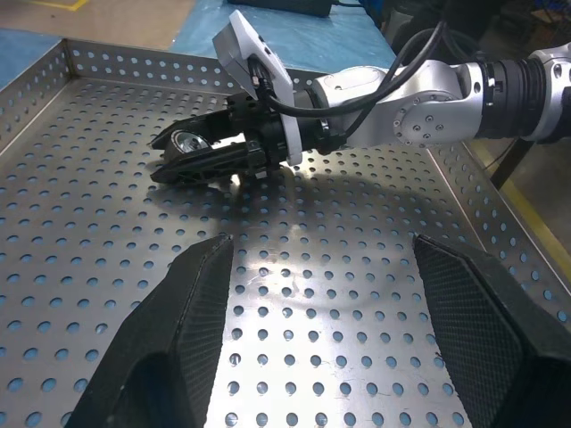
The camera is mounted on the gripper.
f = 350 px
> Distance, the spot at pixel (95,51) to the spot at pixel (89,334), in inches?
12.4 inches.
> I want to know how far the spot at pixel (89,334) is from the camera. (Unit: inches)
7.4 inches.
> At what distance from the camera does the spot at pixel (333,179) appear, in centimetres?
31.5 centimetres.
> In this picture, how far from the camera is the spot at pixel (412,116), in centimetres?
26.1 centimetres.
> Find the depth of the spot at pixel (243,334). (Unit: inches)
7.9 inches.
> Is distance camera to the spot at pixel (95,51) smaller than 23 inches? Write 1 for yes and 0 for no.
1
